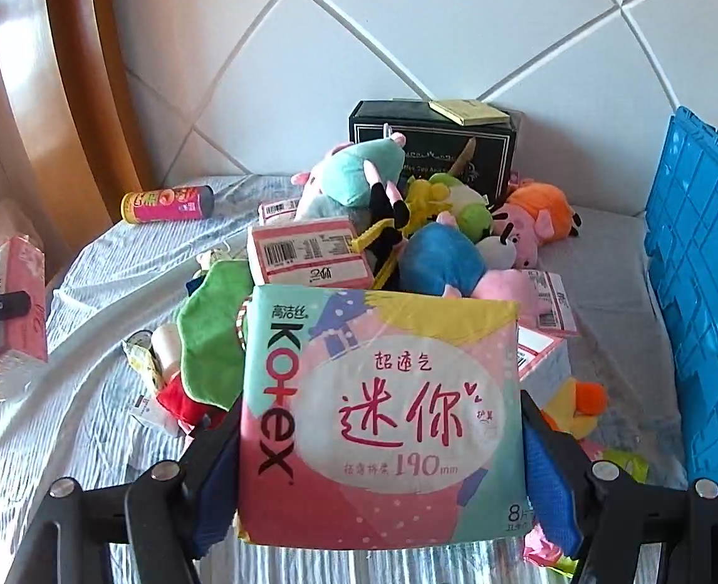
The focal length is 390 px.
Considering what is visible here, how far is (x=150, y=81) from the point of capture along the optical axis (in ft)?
2.426

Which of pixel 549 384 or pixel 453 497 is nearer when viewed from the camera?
pixel 453 497

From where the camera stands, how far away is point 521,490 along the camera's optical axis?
0.283 ft

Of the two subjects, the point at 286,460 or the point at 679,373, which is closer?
the point at 286,460

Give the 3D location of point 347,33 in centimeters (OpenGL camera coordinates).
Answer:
(-2.9, 48.6, -61.0)

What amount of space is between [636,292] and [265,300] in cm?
64.9

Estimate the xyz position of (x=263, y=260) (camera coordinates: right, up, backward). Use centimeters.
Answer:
(-9.5, 3.1, -37.7)

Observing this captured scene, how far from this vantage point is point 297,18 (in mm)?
602

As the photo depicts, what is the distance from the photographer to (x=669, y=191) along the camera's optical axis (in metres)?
0.413

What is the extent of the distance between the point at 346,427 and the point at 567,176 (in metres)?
0.800

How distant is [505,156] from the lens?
0.593 m

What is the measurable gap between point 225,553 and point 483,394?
368 millimetres

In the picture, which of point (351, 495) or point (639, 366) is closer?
point (351, 495)

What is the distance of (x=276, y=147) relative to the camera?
2.699 feet

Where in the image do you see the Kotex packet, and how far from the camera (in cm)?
(383, 420), 9.1 cm

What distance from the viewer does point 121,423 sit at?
0.423m

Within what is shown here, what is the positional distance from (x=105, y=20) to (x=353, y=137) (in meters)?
0.654

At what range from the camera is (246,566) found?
305mm
